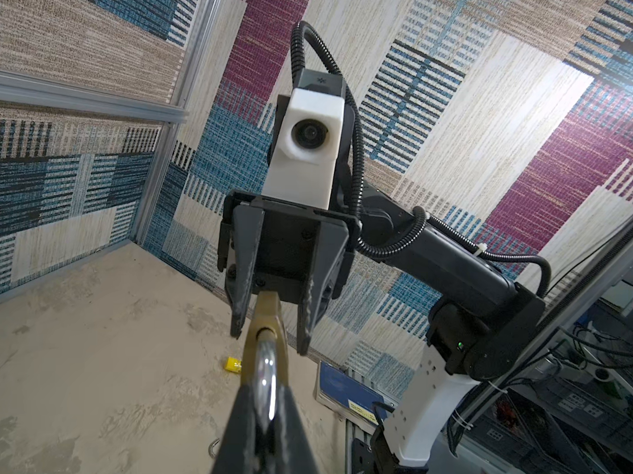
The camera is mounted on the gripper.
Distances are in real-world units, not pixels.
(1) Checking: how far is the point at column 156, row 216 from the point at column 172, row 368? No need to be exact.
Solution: Approximately 456 millimeters
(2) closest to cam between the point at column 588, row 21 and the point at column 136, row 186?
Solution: The point at column 588, row 21
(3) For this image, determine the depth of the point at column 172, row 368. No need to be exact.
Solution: Approximately 562 millimeters
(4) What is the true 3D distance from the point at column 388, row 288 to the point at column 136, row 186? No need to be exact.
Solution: Approximately 718 millimeters
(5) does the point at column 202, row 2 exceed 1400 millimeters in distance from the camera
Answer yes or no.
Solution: No
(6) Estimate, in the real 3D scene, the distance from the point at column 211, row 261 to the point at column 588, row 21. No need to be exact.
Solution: Approximately 945 millimeters
